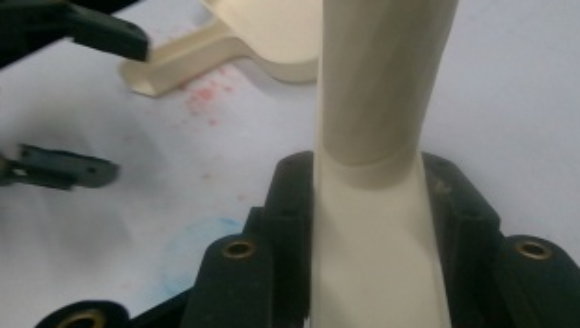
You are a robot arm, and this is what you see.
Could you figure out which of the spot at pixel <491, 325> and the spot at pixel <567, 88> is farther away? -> the spot at pixel <567, 88>
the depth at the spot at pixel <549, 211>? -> 6.8 inches
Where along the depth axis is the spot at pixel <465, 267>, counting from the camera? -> 3.0 inches
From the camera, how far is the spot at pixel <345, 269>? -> 3.2 inches
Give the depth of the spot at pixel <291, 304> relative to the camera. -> 3.1 inches
